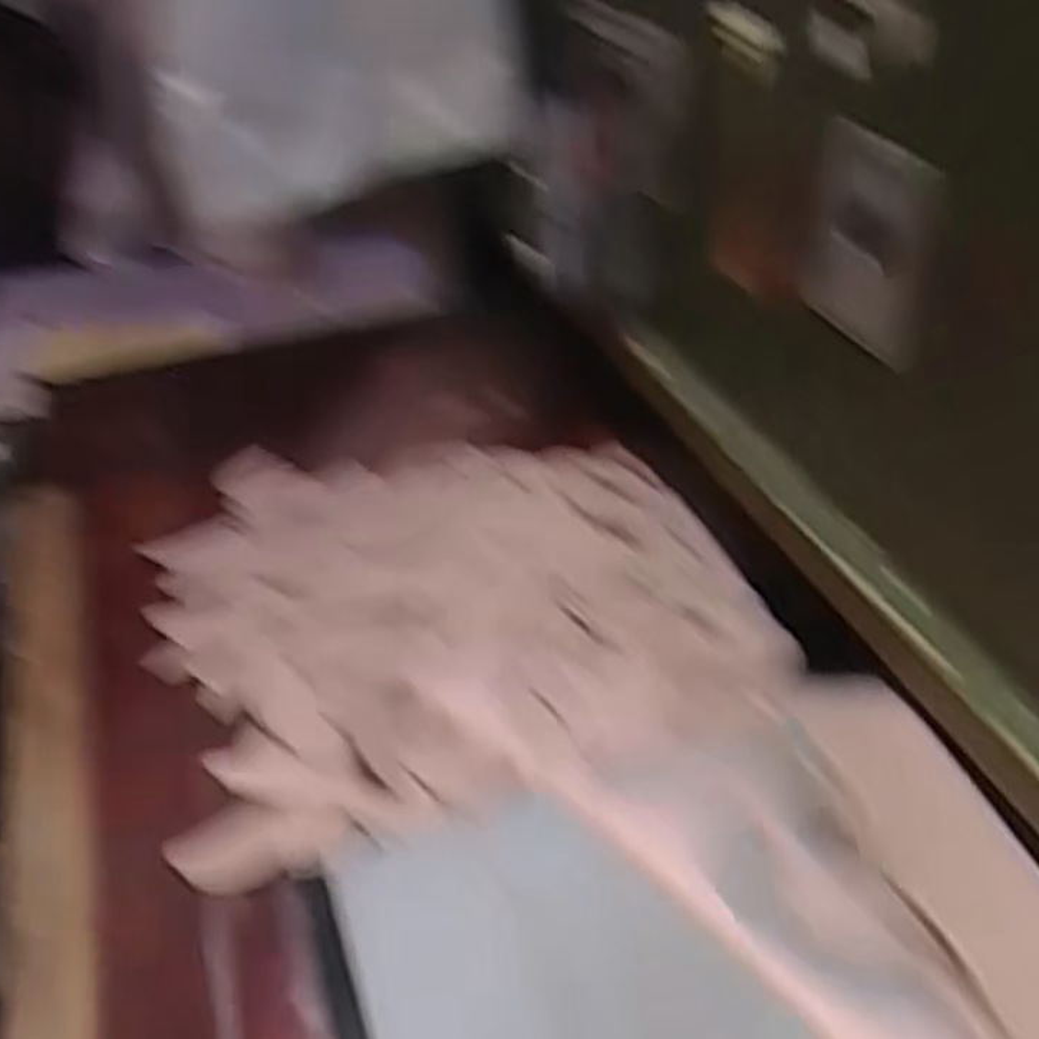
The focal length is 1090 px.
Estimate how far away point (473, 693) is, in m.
0.613
